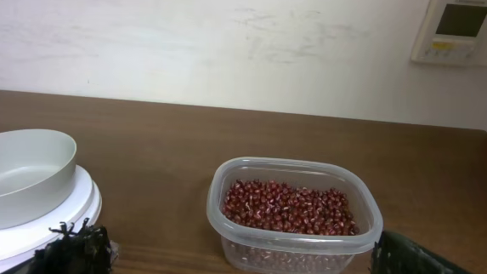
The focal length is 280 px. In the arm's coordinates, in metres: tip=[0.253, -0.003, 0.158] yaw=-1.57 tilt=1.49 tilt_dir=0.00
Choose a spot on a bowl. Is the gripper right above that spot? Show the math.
Bowl: at (25, 165)
Going straight down, the gripper lands: below the image
Offset right in the image ~ -0.248 m
Offset up in the image ~ 0.194 m
Image right, in the arm's axes = (cos(yaw), sin(yaw)) = (cos(-1.57), sin(-1.57)) = (0.001, -1.000)
Image up, in the arm's axes = (-sin(yaw), cos(yaw)) = (1.000, 0.001)
Move = offset right * image right + offset up * image up = -0.248 * (0.001, -1.000) + 0.194 * (1.000, 0.001) = (0.194, 0.248) m
Goal = tip + move = (0.253, -0.003) + (0.194, 0.248) = (0.447, 0.245) m
Length of the move = sqrt(0.194**2 + 0.248**2) = 0.315 m
Lined up (within 0.02 m)? 0.315 >= 0.02, so no
